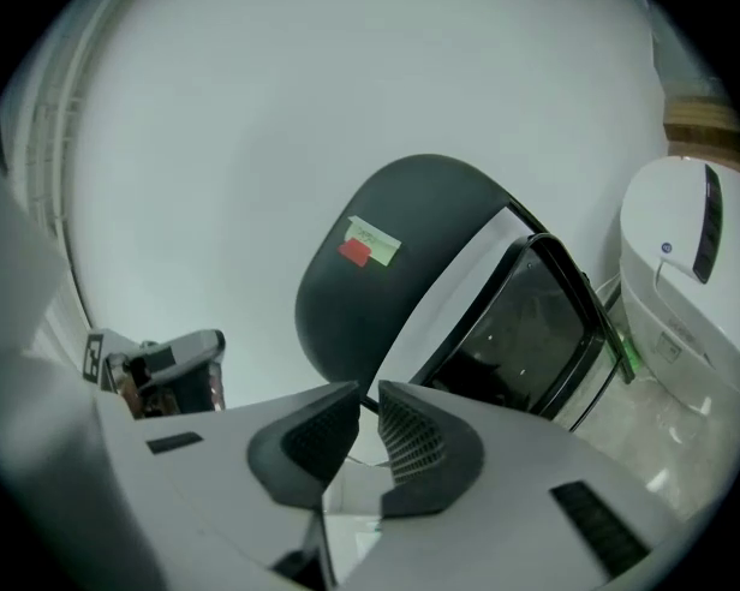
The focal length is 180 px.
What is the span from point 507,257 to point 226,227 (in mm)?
542

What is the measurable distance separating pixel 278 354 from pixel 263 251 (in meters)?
0.268

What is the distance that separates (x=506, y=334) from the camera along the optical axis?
0.917ft

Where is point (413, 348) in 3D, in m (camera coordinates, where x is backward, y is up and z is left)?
(-0.414, -0.127, -0.104)

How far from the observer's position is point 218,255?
13.46 inches

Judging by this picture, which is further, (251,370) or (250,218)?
(251,370)

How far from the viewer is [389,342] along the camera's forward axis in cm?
30.6

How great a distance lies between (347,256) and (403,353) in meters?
0.269

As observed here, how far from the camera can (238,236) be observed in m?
0.327

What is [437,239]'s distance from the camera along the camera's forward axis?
0.263 metres

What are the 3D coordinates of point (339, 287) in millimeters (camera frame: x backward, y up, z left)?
(-289, 13, 49)

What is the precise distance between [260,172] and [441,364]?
0.474 meters

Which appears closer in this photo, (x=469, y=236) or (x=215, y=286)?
(x=469, y=236)

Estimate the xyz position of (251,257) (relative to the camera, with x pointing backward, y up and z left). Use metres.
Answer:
(-0.347, 0.082, 0.256)

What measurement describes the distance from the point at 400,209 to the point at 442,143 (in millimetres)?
165

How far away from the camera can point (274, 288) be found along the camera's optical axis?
37.3cm

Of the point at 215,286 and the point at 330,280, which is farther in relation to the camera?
the point at 215,286

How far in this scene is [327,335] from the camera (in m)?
0.302

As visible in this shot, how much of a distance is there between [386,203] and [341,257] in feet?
0.354

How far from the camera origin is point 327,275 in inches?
11.31

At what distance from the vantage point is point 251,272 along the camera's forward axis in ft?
1.178
